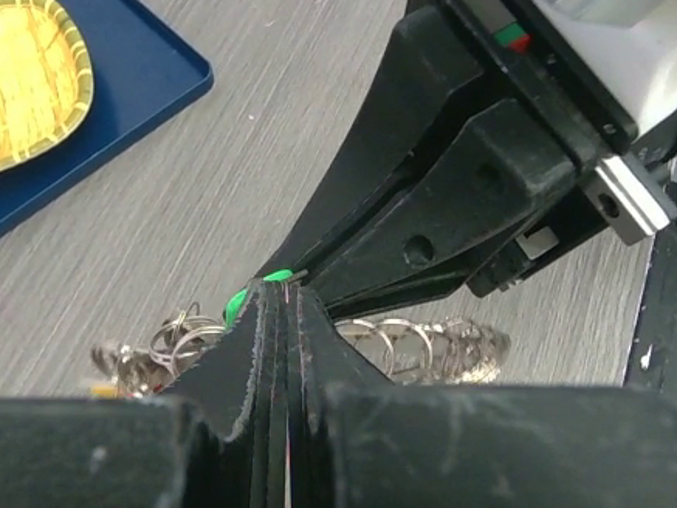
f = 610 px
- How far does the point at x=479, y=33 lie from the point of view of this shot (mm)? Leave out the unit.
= 131
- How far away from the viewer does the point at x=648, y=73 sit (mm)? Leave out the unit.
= 118
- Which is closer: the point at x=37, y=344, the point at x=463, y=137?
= point at x=463, y=137
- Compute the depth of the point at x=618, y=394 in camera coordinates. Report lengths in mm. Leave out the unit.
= 37
